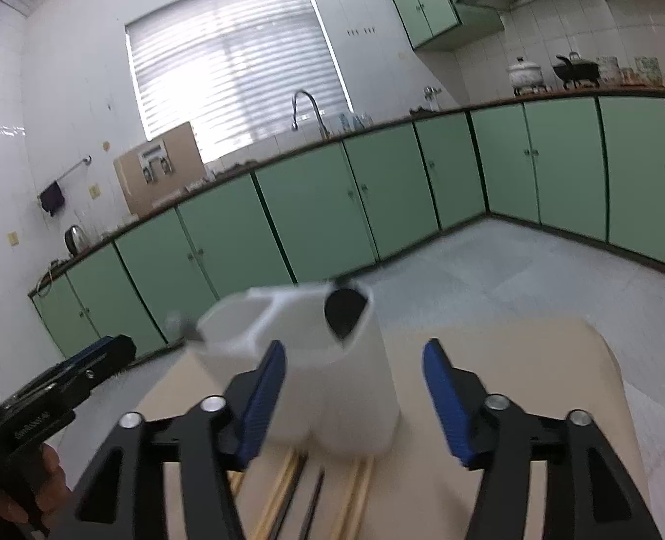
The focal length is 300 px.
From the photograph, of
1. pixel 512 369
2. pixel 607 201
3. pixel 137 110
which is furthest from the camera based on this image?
pixel 137 110

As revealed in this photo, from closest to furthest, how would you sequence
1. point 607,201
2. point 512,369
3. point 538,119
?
point 512,369, point 607,201, point 538,119

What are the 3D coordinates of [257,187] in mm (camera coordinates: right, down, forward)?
(-384, -417, 1457)

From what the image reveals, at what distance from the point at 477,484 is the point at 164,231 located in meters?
1.628

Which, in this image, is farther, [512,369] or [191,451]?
[512,369]

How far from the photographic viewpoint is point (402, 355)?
1.001ft

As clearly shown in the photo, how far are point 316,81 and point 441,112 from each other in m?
0.921

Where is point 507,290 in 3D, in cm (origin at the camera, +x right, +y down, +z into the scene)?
(74.4, 8.9, 111.7)

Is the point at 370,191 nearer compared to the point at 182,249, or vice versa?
the point at 182,249

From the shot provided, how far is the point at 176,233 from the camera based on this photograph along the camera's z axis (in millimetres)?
1417

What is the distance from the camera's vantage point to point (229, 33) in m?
1.562

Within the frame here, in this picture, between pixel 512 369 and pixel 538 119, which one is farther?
pixel 538 119

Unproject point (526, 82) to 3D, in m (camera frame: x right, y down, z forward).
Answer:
(1.109, -1.102, 1.210)

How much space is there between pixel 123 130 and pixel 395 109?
2.049m

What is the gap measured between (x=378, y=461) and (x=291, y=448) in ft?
0.267

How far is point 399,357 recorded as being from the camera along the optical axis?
0.303 meters

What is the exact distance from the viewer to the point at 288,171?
4.793ft

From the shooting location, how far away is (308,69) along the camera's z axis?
1.800m

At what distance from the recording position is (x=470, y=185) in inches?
69.90

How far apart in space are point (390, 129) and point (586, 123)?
3.464 ft

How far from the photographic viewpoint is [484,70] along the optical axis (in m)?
1.805

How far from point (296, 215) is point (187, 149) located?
785 mm

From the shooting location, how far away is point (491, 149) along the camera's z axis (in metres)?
1.579
